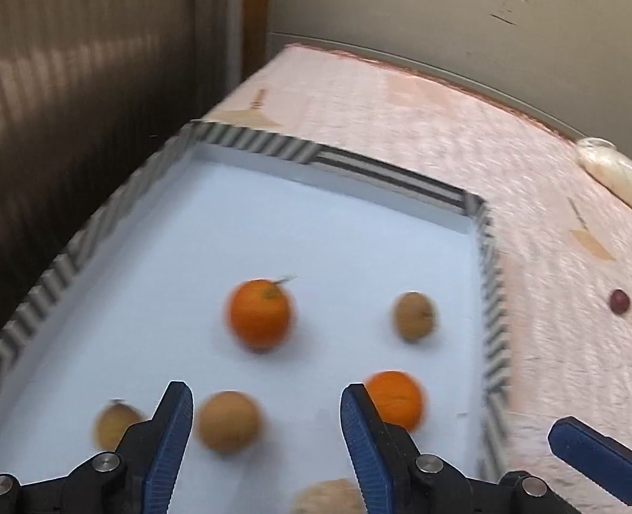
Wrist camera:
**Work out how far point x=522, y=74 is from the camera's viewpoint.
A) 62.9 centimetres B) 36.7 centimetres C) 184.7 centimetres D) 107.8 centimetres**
A

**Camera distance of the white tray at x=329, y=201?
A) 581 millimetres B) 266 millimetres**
B

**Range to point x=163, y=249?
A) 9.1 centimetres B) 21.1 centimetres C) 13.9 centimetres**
B

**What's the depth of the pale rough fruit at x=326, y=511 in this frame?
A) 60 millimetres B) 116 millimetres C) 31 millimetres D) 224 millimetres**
B

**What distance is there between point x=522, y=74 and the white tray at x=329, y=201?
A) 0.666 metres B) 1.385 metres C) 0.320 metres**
A

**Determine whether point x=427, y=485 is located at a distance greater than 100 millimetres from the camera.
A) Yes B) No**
B

